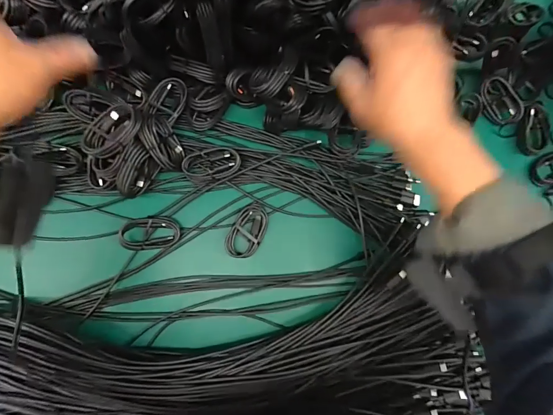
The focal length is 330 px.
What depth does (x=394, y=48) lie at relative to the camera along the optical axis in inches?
9.76

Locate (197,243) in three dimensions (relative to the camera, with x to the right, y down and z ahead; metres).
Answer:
(-0.123, 0.056, 0.512)

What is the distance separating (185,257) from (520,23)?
60.8cm

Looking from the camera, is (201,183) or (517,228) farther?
(201,183)

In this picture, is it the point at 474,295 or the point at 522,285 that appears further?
the point at 474,295

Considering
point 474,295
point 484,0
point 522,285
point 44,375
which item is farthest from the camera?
point 484,0

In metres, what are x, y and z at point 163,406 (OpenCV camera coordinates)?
(-0.130, 0.229, 0.379)

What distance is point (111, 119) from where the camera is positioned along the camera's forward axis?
0.390 meters

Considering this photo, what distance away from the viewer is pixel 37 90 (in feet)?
0.824

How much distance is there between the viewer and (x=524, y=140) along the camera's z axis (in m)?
0.486

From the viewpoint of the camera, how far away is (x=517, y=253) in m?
0.243

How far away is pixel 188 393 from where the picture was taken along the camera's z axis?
0.370 meters

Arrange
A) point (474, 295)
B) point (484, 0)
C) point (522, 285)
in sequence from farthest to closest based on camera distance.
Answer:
1. point (484, 0)
2. point (474, 295)
3. point (522, 285)

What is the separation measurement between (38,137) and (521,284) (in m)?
0.521

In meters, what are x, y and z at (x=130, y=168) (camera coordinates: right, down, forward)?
(-0.179, -0.048, 0.406)

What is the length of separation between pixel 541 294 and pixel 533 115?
14.50 inches

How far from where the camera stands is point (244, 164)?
434 mm

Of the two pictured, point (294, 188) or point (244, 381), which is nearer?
point (244, 381)

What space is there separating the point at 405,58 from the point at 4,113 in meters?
0.294

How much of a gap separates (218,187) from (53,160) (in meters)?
0.209

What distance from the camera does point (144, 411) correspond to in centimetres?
37.8

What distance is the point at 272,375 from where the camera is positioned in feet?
1.257

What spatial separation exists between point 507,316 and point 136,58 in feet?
1.513
